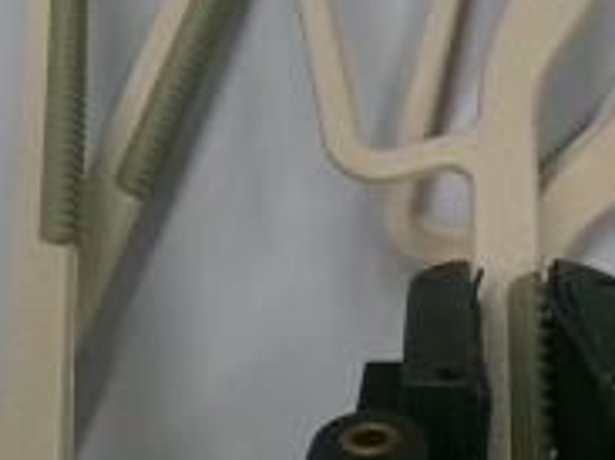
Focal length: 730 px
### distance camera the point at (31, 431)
That's 10.5 centimetres.

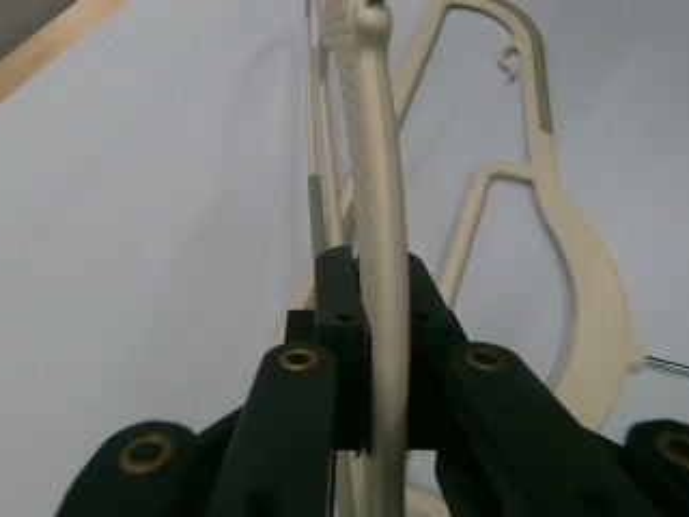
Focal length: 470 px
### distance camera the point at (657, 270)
That's 19.2 centimetres.

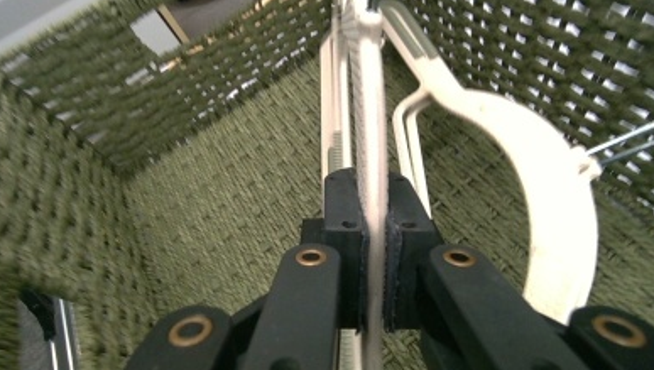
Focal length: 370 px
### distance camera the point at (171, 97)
That's 28.3 centimetres.

